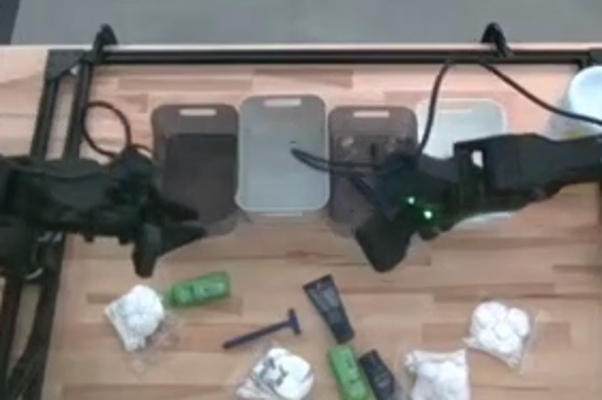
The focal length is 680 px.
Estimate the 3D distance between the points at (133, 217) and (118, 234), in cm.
2.8
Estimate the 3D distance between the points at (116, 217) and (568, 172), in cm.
51.1
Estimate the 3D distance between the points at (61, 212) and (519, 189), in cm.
48.5
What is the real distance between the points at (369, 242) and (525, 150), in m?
0.213
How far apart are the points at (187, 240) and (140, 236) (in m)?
0.094
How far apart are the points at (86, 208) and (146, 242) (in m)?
0.092
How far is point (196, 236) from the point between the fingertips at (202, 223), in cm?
3.2
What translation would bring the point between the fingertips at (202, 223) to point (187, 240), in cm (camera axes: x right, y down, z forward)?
-1.3, 1.8, -3.4
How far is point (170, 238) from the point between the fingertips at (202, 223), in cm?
5.9
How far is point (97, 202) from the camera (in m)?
0.795
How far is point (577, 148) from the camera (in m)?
0.699
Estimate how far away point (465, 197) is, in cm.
73.4
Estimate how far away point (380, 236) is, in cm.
81.4
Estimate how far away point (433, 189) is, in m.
0.738
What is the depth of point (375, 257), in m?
0.812
